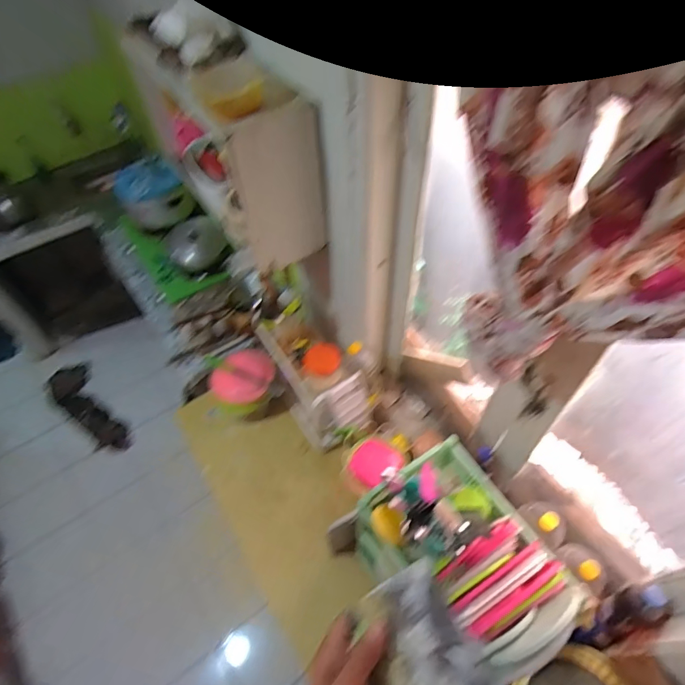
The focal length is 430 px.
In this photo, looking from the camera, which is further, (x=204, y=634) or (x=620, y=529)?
(x=204, y=634)

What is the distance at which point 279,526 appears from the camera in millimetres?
1657

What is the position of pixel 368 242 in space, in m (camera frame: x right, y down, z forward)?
(0.063, -0.241, 1.024)

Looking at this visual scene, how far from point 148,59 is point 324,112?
0.621 meters

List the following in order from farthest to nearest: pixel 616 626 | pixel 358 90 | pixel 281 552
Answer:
pixel 281 552
pixel 616 626
pixel 358 90

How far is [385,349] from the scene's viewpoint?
1.437m

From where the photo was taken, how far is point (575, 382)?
782 mm

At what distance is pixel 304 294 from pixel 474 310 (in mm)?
854

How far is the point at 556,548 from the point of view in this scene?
3.129 feet

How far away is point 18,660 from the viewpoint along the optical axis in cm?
185.8

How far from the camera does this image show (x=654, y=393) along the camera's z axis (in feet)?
2.193

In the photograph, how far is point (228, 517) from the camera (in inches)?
68.03

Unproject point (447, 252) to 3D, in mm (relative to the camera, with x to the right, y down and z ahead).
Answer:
(250, -213, 1018)

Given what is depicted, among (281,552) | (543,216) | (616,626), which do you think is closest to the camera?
(543,216)

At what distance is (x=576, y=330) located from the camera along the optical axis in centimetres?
53.9

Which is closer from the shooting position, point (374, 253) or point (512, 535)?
point (512, 535)

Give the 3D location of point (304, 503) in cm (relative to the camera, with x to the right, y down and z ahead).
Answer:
(-14.1, 60.2, 160.0)

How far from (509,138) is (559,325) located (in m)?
0.255

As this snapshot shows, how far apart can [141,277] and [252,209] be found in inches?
53.55

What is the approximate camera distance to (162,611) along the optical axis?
6.689ft

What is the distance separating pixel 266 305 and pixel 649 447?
3.113 ft

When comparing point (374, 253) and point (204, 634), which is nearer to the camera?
point (374, 253)

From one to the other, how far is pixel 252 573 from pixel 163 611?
2.297 feet
